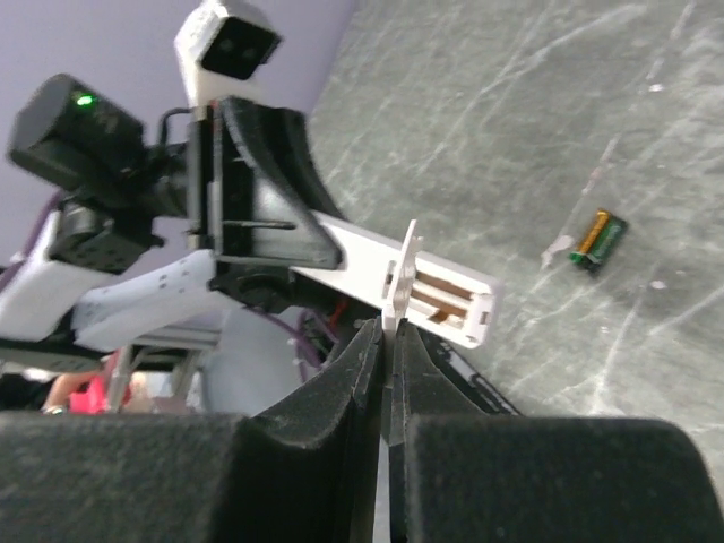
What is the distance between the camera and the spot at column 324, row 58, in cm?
74.9

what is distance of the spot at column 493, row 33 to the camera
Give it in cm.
47.1

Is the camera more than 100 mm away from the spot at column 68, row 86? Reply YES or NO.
YES

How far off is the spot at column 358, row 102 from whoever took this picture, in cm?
65.7

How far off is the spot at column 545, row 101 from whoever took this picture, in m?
0.404

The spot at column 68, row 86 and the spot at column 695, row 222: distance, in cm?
39.5

